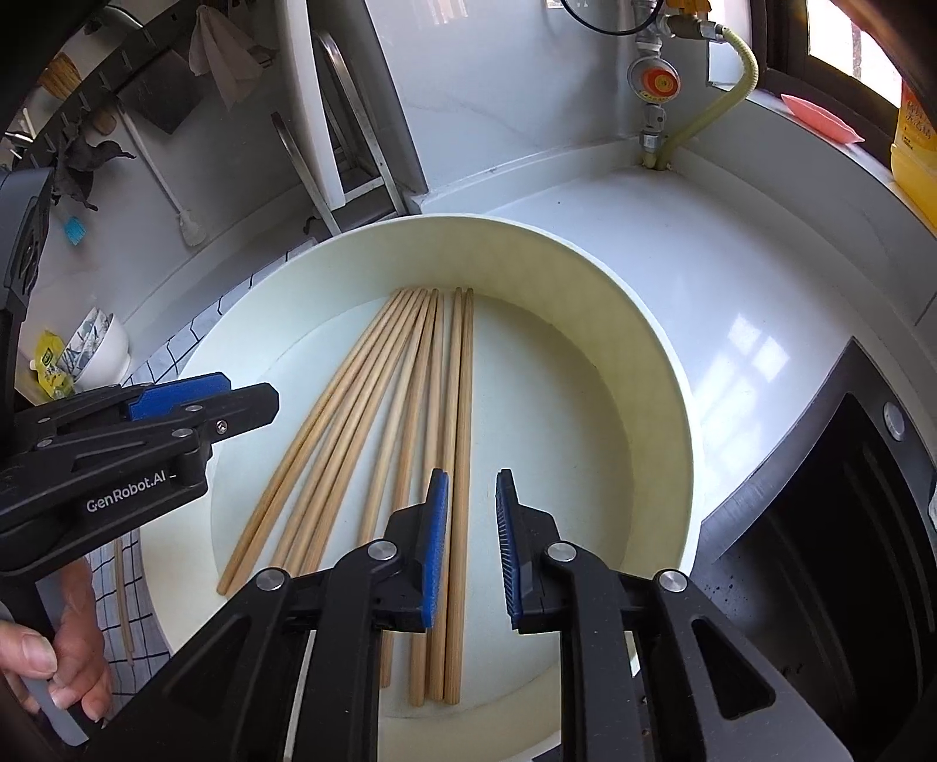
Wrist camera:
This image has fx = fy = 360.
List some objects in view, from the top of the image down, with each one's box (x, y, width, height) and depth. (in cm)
- metal step ladder: [271, 30, 137, 206]; 31.8 cm
- white bowl: [142, 216, 558, 546]; 18.5 cm
- wooden chopstick: [444, 288, 30, 417]; 14.6 cm
- wooden chopstick: [217, 290, 188, 306]; 16.5 cm
- wooden chopstick: [380, 290, 59, 398]; 17.2 cm
- wooden chopstick: [409, 291, 35, 415]; 17.6 cm
- wooden chopstick: [275, 291, 150, 285]; 17.6 cm
- wooden chopstick: [271, 291, 144, 285]; 20.8 cm
- wooden chopstick: [357, 301, 76, 245]; 21.0 cm

